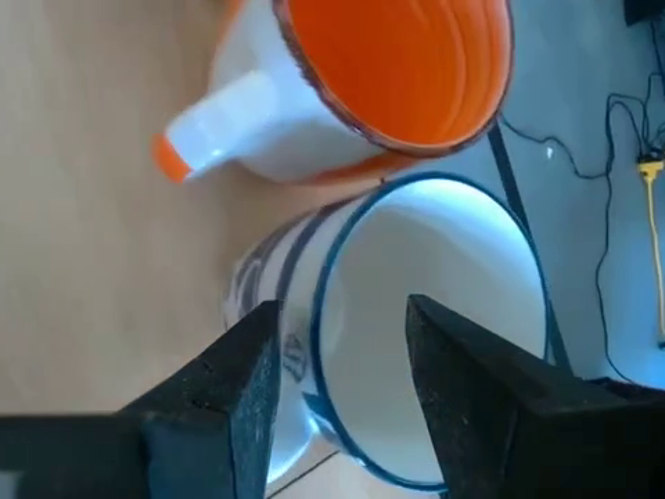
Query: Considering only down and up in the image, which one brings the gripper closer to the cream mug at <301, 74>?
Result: up
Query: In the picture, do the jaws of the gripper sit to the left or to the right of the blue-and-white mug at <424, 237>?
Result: left
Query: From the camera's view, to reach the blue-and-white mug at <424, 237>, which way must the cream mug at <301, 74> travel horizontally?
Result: right
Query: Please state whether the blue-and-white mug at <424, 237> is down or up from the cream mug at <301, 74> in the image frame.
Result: down
